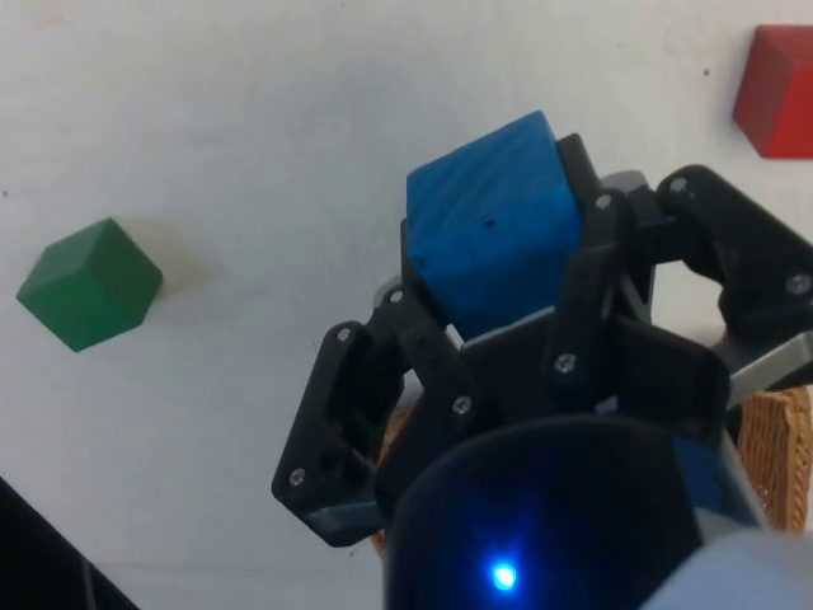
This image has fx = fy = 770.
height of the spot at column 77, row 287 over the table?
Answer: 51 millimeters
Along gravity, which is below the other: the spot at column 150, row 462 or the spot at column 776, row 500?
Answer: the spot at column 150, row 462
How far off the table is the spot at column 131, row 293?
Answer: 35 millimeters
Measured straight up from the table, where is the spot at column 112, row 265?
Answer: 30 millimeters
